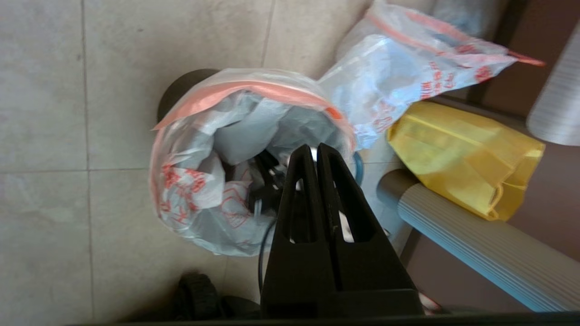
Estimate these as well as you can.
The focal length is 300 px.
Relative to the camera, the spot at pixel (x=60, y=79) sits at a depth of 45.3 centimeters.
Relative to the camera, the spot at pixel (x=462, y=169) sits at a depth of 74.1 centimeters.
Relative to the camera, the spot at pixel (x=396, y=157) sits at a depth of 92.2 centimeters.
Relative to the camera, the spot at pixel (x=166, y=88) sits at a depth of 52.7 centimeters.
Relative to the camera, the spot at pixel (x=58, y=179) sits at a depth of 50.5 centimeters.
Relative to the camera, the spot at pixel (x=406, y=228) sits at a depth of 124.5 centimeters.
